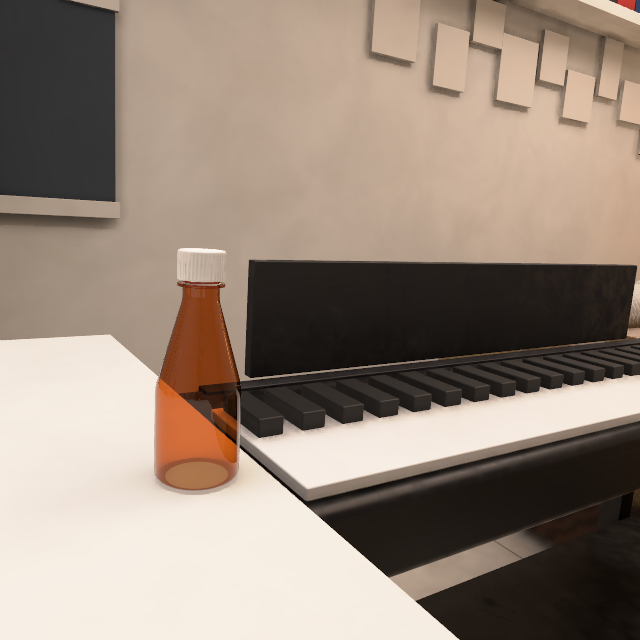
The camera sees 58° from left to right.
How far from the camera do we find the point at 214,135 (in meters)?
1.97

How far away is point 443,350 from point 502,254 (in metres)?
2.00

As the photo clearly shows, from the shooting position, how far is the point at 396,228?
2448 millimetres

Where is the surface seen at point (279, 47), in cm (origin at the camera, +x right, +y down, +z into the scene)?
(-14.1, -95.2, 203.2)

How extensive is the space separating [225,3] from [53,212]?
2.904 ft

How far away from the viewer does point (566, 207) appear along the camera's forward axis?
9.883ft

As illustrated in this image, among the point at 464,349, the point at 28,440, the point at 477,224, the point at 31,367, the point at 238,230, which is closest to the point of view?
the point at 28,440

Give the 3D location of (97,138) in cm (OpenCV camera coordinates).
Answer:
(-66.9, -54.6, 174.8)

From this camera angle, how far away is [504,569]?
1.15 m

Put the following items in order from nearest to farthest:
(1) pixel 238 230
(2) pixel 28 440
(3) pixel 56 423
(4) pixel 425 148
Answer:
(2) pixel 28 440 < (3) pixel 56 423 < (1) pixel 238 230 < (4) pixel 425 148

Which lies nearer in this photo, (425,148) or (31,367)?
(31,367)

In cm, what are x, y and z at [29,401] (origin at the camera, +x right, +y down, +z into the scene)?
(-22.2, 6.2, 44.4)

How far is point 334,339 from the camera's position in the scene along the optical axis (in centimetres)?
85.3

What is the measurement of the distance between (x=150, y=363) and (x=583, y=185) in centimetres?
239.1

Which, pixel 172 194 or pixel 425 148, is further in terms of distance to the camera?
pixel 425 148

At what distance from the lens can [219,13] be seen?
190.2 centimetres

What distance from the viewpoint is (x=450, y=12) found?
2.40 metres

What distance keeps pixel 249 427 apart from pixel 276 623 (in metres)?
0.37

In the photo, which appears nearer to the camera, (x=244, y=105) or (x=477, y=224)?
(x=244, y=105)

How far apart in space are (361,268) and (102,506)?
610 mm

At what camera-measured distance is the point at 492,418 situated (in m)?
0.67

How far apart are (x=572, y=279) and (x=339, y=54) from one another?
1437 mm

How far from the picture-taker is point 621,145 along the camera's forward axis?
3165 millimetres
